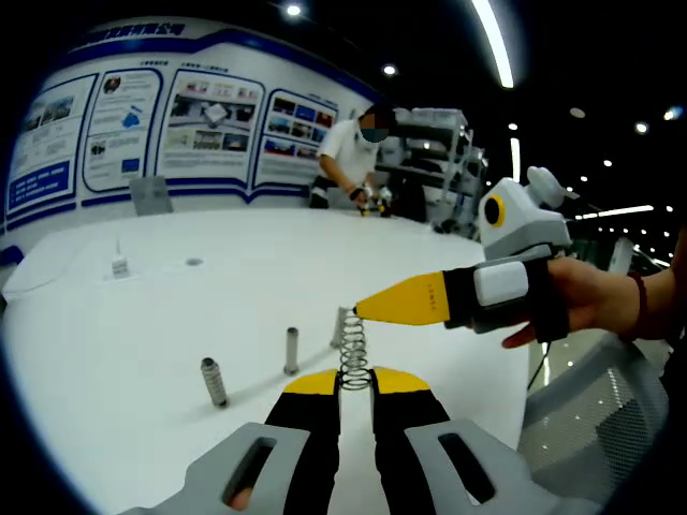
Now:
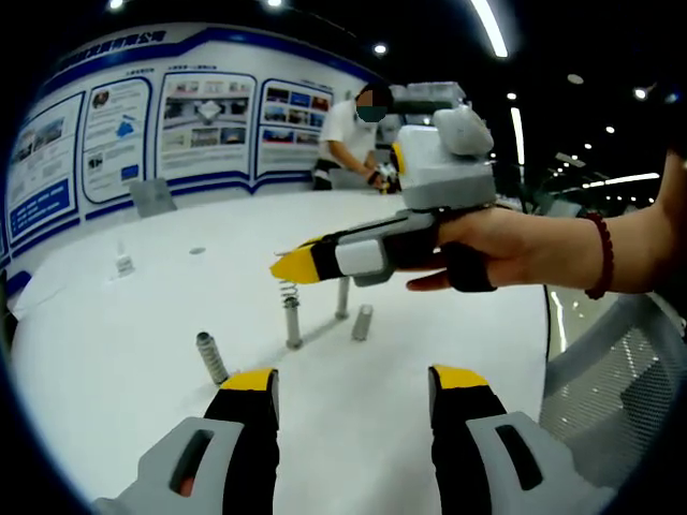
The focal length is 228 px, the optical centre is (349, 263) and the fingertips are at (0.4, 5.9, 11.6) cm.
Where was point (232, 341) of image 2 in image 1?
[232, 365]
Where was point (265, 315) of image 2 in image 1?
[263, 340]
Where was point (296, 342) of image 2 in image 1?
[293, 369]
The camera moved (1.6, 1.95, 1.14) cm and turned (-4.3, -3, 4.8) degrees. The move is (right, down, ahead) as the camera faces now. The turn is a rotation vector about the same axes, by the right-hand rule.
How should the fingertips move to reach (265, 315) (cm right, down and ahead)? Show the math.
Match in image 1: (263, 340)
Lens distortion: too large to triangulate
Depth ≈ 26.1 cm
Right of the camera ≈ -10.2 cm
Down from the camera ≈ 6.5 cm
From the fingertips = (right, down, depth) − fingertips = (-10.2, 6.5, 26.1) − (0.4, 5.9, 11.6) = (-10.6, 0.6, 14.5) cm
If I closed now, would that point be between the fingertips? no
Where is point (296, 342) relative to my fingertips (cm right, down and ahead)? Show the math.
Match in image 1: (293, 369)
Lens distortion: small
Without the rotation = (293, 369) rotated by (4.3, 3, -4.8) degrees = (315, 352)
Shift in x = 315 − 296 = 19 px
Pixels from centre = 315 − 349 = -34 px
Depth = (focal length × move right − pixels from centre × move ahead) / shift = (228 × 1.6 − (-34) × 1.14) / 19 = (364.8 − (-38.76)) / 19 = 403.56 / 19 = 21.2 cm
Right of the camera ≈ -5.2 cm
Down from the camera ≈ 8.0 cm
From the fingertips = (right, down, depth) − fingertips = (-5.2, 8.0, 21.2) − (0.4, 5.9, 11.6) = (-5.6, 2.1, 9.6) cm
If I closed now, would that point be between the fingertips? no
